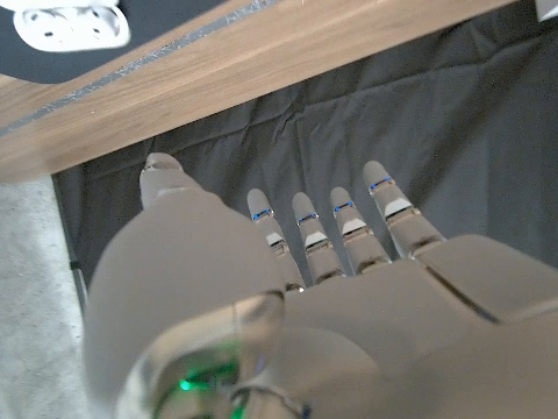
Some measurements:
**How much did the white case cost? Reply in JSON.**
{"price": null, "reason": "can't tell from the photo"}

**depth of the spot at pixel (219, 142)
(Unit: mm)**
From the lens, the spot at pixel (219, 142) is about 647 mm away.

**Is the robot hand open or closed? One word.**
Open

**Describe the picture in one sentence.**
A grey robotic hand with extended fingers is seen from its wrist beside a wooden table edge, with a white case on a dark surface at the top left and dark cloth behind the fingers.

